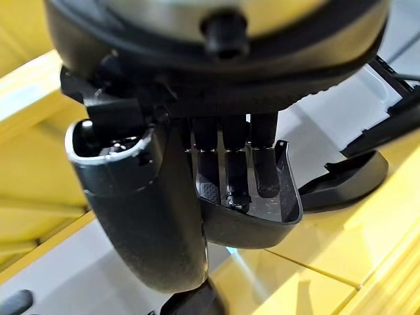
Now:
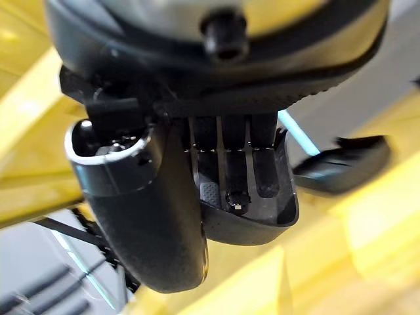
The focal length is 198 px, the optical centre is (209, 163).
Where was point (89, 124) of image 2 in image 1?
on the gripper
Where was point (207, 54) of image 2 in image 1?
on the gripper
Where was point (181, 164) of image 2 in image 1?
on the gripper
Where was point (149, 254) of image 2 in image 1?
on the gripper
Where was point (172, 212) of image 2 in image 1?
on the gripper
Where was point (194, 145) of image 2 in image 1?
moved
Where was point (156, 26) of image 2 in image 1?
on the gripper
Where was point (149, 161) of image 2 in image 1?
on the gripper
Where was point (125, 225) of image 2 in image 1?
on the gripper
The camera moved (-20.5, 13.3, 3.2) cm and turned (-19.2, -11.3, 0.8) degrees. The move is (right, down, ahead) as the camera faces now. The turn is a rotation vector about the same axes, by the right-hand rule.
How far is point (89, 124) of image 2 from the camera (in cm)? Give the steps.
Same point in image 1: it moves with the camera, so can't triangulate
Depth by eye ≈ 5.6 cm
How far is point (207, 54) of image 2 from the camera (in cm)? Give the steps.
Same point in image 1: it moves with the camera, so can't triangulate
Depth by eye ≈ 4.7 cm
